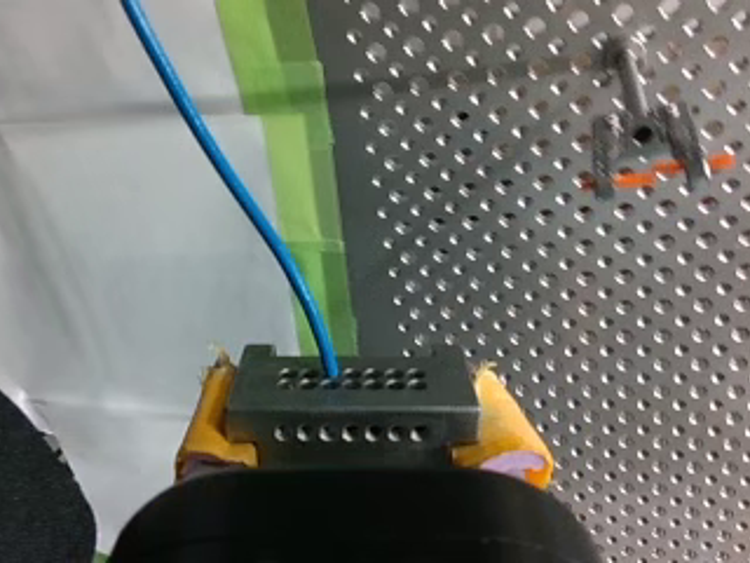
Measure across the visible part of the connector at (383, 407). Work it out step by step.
Actual size: about 4.0 cm
Edge pixels: (228, 407), (476, 407)
Apparent size = 476 - 228 = 248 px
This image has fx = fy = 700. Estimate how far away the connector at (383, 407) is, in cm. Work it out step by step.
Distance = focal length * actual size / apparent size = 700 * 4.0 / 248 = 11.3 cm
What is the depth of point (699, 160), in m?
0.207
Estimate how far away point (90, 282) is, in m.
0.525
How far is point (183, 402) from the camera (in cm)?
55.4
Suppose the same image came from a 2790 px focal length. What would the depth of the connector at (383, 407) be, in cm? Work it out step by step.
Distance = focal length * actual size / apparent size = 2790 * 4.0 / 248 = 45.0 cm
